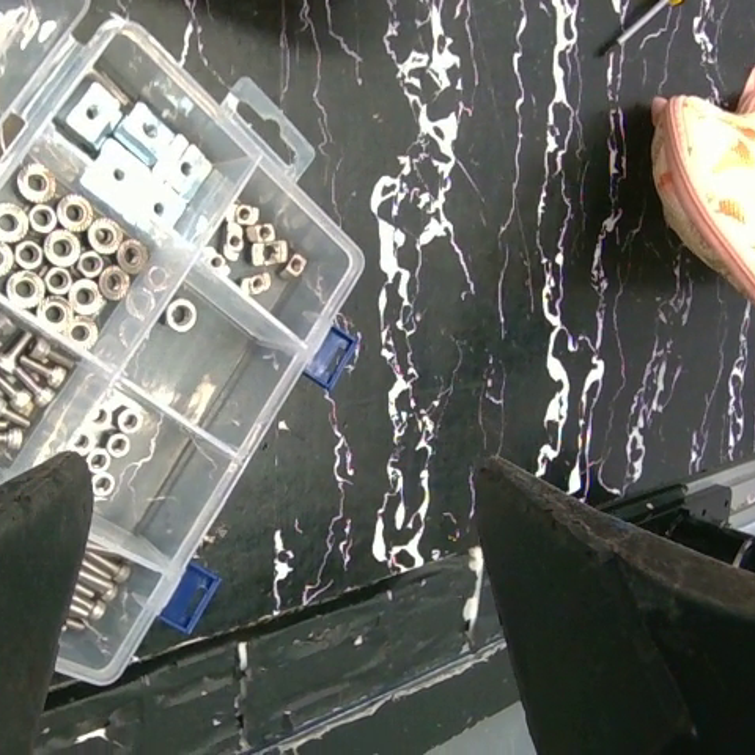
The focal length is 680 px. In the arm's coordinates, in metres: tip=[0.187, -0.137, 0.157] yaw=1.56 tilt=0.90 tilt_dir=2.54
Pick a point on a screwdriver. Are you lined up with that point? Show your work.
Screwdriver: pixel (620, 40)
Where the gripper would land if it went straight down: (90, 385)
Error right in the image ≈ 0.346 m
Error up in the image ≈ 0.186 m
Image right, in the arm's axes = (cos(yaw), sin(yaw)) = (cos(1.56), sin(1.56)) = (0.011, 1.000)
Image up, in the arm's axes = (-sin(yaw), cos(yaw)) = (-1.000, 0.011)
Move = error right * image right + error up * image up = 0.346 * (0.011, 1.000) + 0.186 * (-1.000, 0.011) = (-0.182, 0.348) m
New position = tip + move = (0.187, -0.137) + (-0.182, 0.348) = (0.005, 0.211) m
Length of the move = sqrt((-0.182)^2 + 0.348^2) = 0.393 m
Lined up (within 0.02 m)? 0.393 >= 0.02, so no
